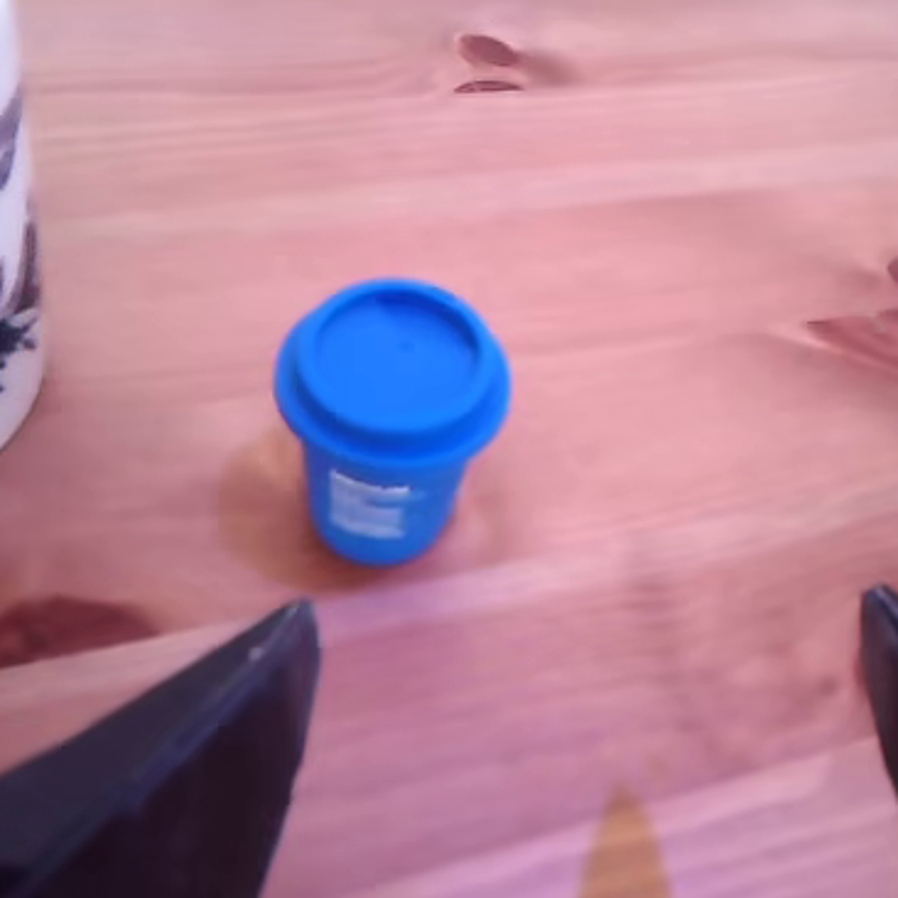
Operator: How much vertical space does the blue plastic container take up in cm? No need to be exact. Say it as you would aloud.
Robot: four centimetres
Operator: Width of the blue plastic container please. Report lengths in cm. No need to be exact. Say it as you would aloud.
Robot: three centimetres
